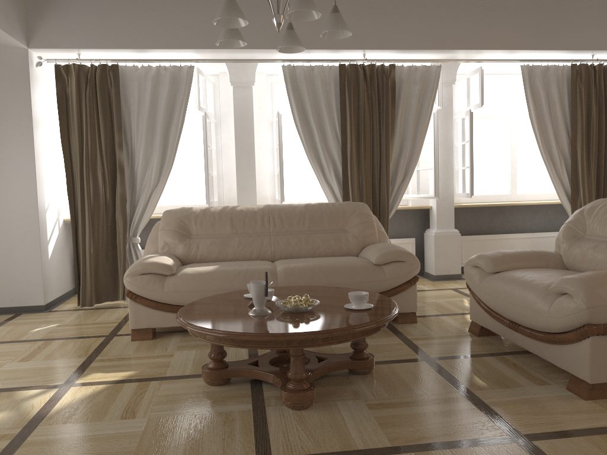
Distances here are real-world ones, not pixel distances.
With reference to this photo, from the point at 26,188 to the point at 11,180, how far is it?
0.14 meters

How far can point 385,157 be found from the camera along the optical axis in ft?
16.6

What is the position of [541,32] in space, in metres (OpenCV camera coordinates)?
(2.31, -1.90, 5.11)

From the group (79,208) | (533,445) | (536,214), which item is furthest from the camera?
(536,214)

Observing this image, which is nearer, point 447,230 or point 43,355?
point 43,355

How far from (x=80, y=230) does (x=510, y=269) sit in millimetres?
3652

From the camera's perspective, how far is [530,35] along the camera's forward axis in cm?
509

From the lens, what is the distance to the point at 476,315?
350 cm

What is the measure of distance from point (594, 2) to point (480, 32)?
3.98 feet

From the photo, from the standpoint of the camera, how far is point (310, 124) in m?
5.09

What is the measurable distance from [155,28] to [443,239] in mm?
3521

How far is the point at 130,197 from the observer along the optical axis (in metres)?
4.97

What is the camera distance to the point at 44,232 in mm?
4743

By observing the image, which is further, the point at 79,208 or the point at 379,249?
the point at 79,208

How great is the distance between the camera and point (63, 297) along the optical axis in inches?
203

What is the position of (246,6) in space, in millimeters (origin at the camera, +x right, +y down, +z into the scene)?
(-511, -1998, 4743)

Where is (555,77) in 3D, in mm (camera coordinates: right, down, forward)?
(2554, -1522, 5324)

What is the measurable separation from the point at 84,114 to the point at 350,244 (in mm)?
2650

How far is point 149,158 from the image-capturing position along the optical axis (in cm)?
492

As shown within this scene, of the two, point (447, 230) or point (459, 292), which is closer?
point (459, 292)

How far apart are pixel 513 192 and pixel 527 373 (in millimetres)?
3896

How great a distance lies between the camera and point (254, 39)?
477 centimetres

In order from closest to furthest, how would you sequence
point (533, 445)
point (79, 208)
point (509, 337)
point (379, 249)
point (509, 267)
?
point (533, 445), point (509, 337), point (509, 267), point (379, 249), point (79, 208)
